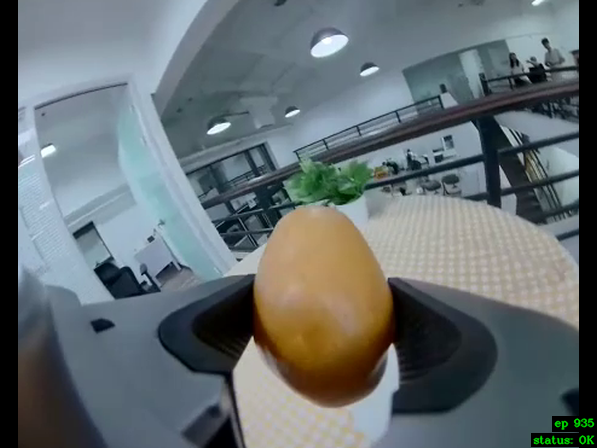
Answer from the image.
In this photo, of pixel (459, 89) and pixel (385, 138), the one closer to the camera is pixel (385, 138).
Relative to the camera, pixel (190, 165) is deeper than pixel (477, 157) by 3.9 metres.
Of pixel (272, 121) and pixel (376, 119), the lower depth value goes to pixel (272, 121).
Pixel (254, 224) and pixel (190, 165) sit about 2.8 metres from each other.
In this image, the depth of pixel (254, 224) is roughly 6.2 metres.
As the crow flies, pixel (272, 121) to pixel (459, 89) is 6.0 metres.
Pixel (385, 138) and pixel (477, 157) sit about 0.4 metres from each other.
